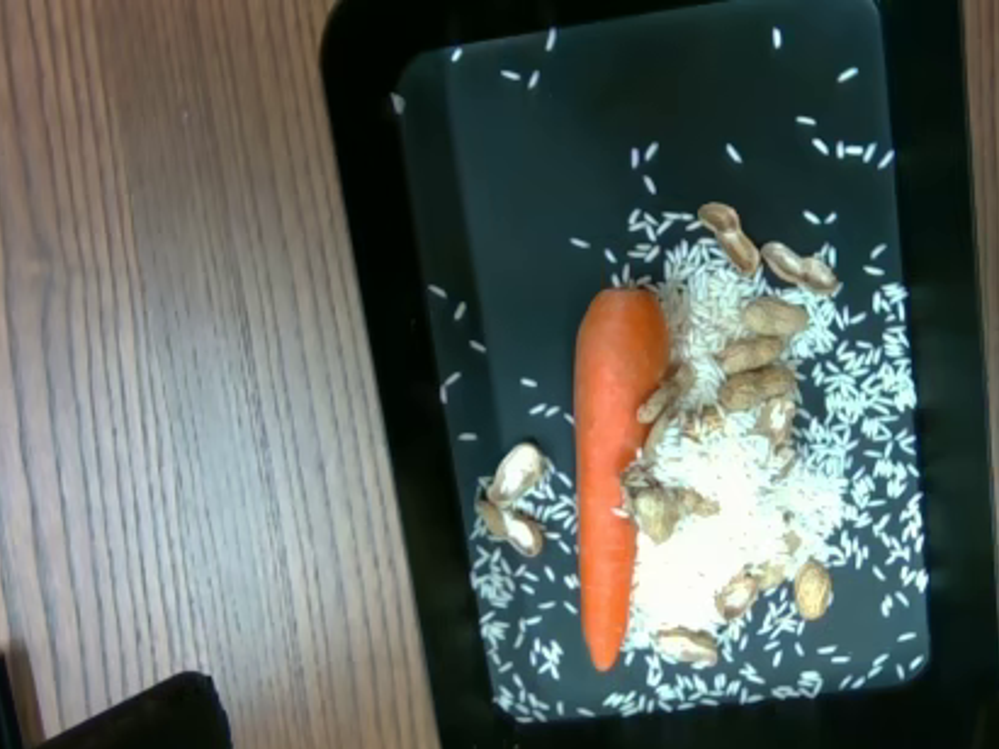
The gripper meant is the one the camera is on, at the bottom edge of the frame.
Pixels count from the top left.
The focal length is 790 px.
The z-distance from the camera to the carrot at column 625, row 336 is 25.4 cm.
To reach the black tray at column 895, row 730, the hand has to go right.
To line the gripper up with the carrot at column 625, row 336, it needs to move 0.8 cm to the right.
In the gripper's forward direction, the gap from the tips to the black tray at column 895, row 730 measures 14.2 cm.
